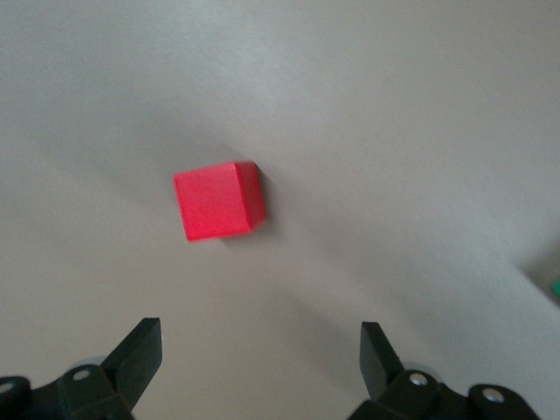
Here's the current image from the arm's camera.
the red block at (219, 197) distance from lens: 23.6 cm.
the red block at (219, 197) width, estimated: 6.4 cm.
